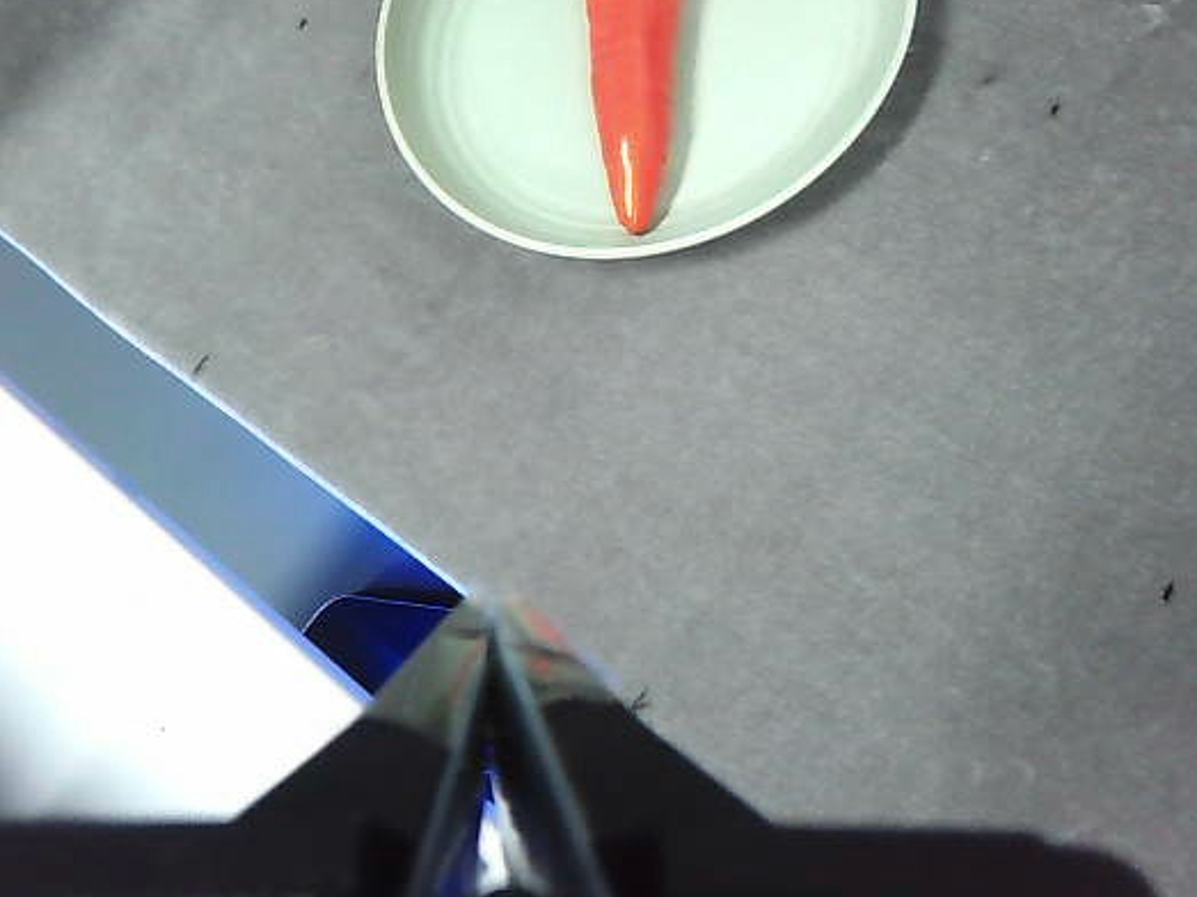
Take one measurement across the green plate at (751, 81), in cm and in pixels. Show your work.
Real size ≈ 19.6 cm
Edge pixels: (376, 68), (900, 68)
Apparent size = 900 − 376 = 524 px
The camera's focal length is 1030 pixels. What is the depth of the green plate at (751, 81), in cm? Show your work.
Depth = focal length × real size ÷ apparent size = 1030 × 19.6 ÷ 524 = 38.5 cm
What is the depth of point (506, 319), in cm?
39.3
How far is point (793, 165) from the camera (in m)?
0.364
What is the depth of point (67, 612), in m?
0.401
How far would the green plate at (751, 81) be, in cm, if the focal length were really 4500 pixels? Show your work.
Depth = focal length × real size ÷ apparent size = 4500 × 19.6 ÷ 524 = 168.3 cm
